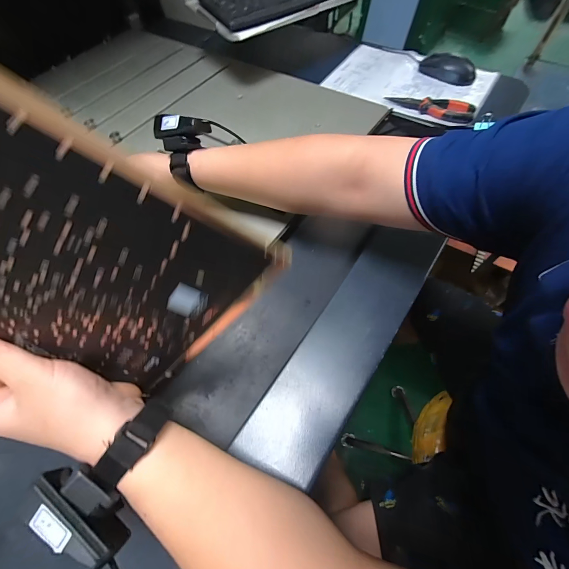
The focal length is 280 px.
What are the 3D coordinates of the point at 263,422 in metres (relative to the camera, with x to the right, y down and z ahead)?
(-0.022, 0.144, 0.297)

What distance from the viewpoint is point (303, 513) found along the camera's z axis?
0.747 feet

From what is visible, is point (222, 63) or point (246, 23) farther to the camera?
point (222, 63)

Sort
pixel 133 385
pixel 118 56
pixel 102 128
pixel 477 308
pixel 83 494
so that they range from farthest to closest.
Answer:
pixel 118 56 → pixel 477 308 → pixel 102 128 → pixel 133 385 → pixel 83 494

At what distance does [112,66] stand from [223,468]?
873 millimetres

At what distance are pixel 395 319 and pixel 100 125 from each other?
64.1 centimetres

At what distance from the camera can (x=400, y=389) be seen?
107.1cm

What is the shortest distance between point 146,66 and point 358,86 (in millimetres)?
490

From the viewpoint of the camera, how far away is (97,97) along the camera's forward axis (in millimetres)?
608

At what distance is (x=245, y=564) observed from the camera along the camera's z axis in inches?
7.63

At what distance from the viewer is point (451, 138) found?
0.250 m

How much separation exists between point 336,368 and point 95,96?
2.431ft

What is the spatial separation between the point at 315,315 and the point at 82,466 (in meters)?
0.276

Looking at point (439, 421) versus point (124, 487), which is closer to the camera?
point (124, 487)

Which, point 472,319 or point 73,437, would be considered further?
point 472,319

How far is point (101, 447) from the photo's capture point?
0.633 feet

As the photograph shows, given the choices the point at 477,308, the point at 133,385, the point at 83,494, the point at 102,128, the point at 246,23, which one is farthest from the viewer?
the point at 477,308

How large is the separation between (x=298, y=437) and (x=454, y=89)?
682mm

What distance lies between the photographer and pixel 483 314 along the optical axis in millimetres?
595

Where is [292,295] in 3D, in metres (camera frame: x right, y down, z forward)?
(0.011, 0.015, 0.392)

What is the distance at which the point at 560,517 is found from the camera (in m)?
0.178

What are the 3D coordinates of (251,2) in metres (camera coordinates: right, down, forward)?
(-0.060, -0.512, 0.516)

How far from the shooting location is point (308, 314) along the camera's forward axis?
38.7cm
